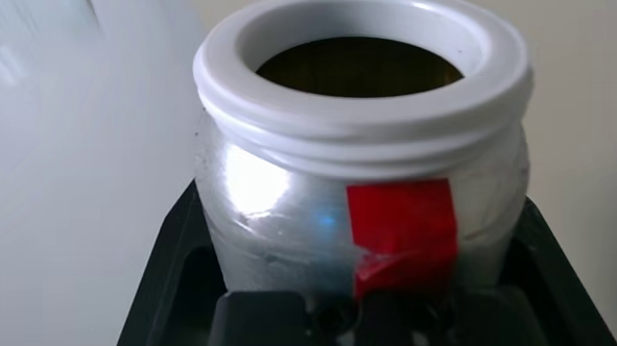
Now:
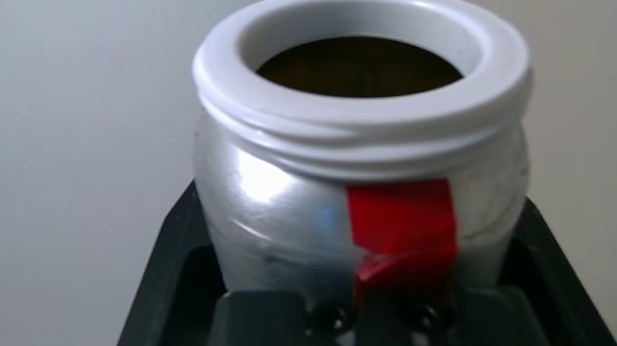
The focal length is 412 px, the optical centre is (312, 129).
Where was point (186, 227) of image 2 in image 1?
on the gripper
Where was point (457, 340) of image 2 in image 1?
on the gripper
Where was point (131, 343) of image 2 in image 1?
on the gripper
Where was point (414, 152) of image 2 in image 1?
moved
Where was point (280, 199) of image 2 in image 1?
moved
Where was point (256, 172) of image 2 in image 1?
moved
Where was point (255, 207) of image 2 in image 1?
moved
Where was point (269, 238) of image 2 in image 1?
moved
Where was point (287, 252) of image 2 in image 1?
moved
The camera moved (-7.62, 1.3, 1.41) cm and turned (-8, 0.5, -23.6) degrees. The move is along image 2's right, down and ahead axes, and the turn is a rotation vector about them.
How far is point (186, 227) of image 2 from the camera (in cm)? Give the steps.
Match in image 1: it moves with the camera, so can't triangulate
Depth ≈ 8.4 cm
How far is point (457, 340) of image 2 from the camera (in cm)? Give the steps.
Match in image 1: it moves with the camera, so can't triangulate
Depth ≈ 5.7 cm
